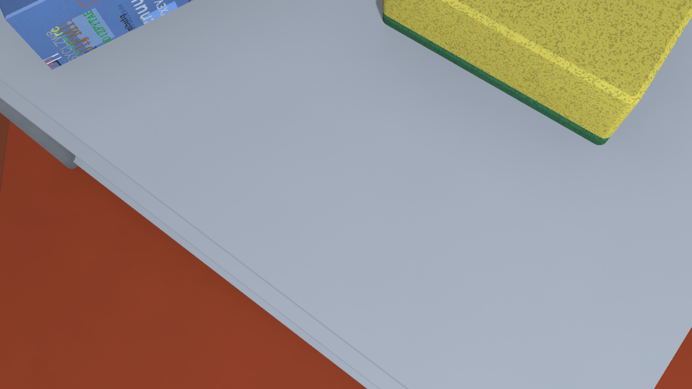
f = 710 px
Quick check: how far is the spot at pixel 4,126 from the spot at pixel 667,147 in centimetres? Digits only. 167.6
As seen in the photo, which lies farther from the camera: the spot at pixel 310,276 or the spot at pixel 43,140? spot at pixel 43,140
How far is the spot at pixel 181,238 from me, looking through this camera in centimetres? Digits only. 64.3
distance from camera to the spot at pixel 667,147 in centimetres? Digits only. 28.0
